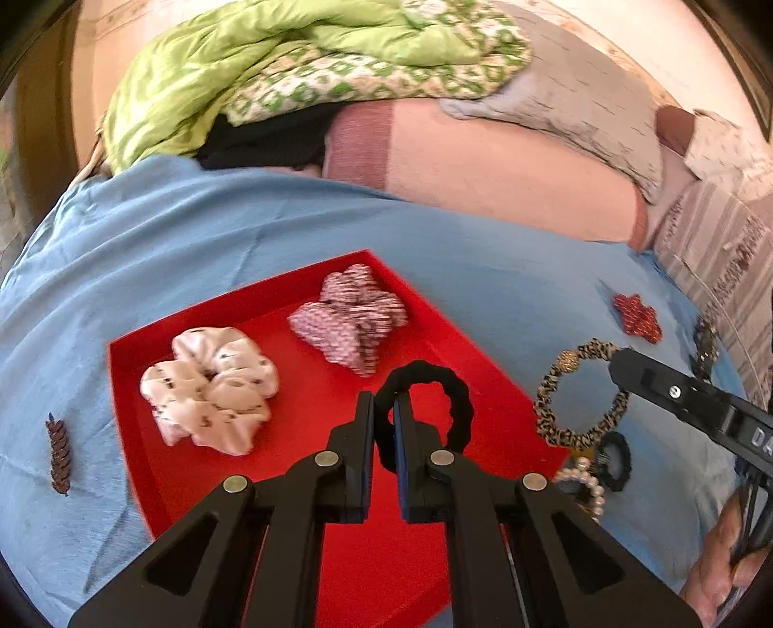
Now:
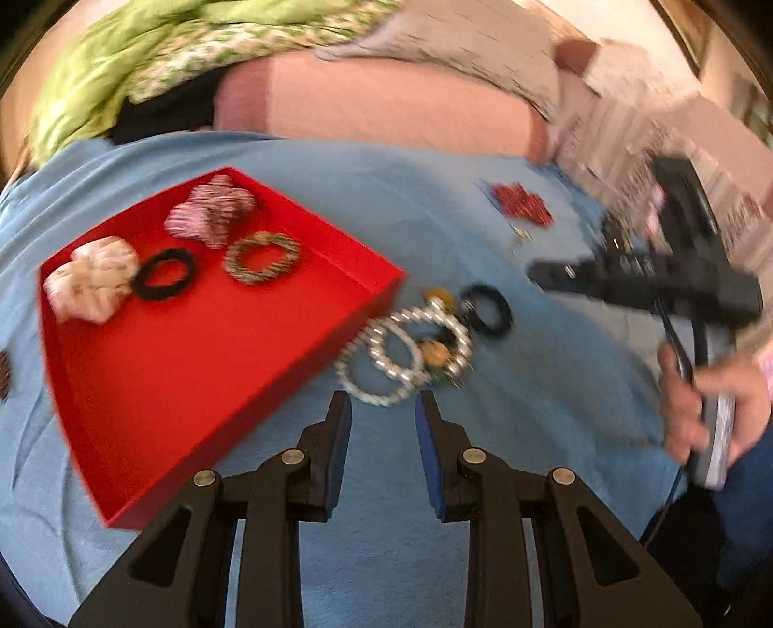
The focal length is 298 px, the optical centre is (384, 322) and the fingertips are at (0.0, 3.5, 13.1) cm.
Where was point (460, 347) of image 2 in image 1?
[596, 507]
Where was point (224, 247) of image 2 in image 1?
[373, 375]
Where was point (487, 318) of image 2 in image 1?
[613, 470]
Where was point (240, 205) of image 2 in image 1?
[394, 323]
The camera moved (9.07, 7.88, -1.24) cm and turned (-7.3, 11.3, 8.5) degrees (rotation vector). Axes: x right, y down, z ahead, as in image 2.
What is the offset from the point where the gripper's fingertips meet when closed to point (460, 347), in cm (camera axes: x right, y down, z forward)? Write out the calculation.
In image 1: (596, 507)
Lens distortion: too large to triangulate
Depth by eye ≈ 20.6 cm
Right of the camera = (x − centre x) × depth / focal length = (460 − 384) × 20.6 / 298 = 5.3 cm
Down from the camera = (y − centre y) × depth / focal length = (347 − 322) × 20.6 / 298 = 1.7 cm
Offset = (right, down, depth) − fingertips = (5.3, 1.7, 20.6) − (0.0, 3.5, 13.1) = (5.3, -1.8, 7.5) cm
Between the fingers? no
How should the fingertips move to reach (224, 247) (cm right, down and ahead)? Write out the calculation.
In image 1: (373, 375)
Lens distortion: too large to triangulate
Depth by eye ≈ 22.4 cm
Right of the camera ≈ -13.7 cm
Down from the camera ≈ -6.5 cm
Offset = (right, down, depth) − fingertips = (-13.7, -6.5, 22.4) − (0.0, 3.5, 13.1) = (-13.7, -10.0, 9.3) cm
Between the fingers? no
